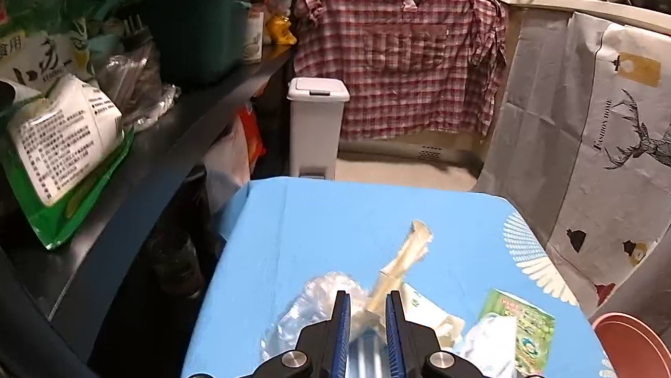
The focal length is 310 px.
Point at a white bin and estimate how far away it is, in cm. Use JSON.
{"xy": [317, 98], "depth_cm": 87.7}
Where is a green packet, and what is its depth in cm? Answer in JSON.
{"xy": [535, 325], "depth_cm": 31.4}
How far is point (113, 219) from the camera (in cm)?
14.5
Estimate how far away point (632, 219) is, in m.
0.496
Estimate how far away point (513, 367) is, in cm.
22.6
